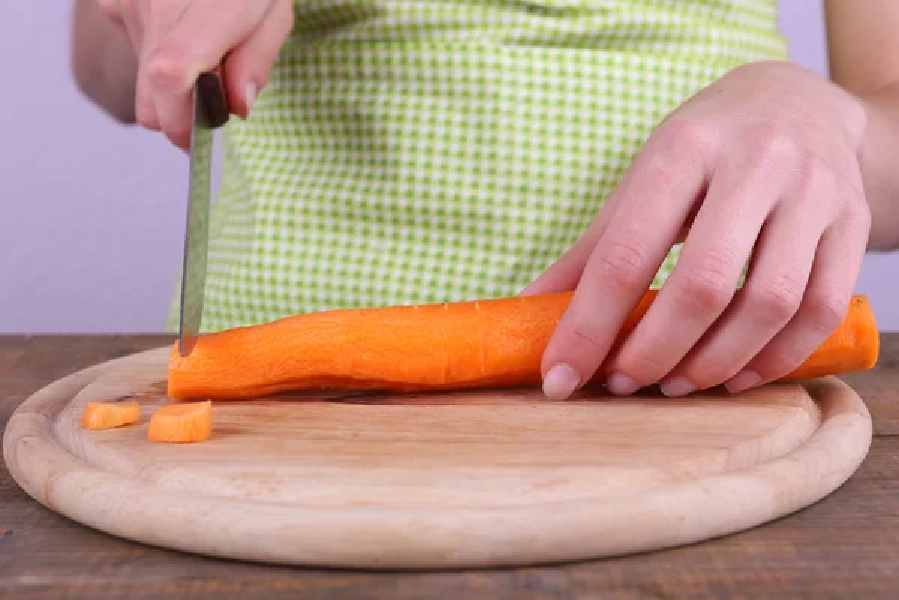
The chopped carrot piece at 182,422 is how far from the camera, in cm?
About 45.8 cm.
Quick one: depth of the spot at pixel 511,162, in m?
About 0.623 m from the camera.
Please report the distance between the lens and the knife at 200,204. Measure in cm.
The depth is 50.7 cm.
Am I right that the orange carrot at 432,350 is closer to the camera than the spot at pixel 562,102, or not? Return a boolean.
True
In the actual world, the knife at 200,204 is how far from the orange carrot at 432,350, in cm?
Somewhere around 8.9 cm.
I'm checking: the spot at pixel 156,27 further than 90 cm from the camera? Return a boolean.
False
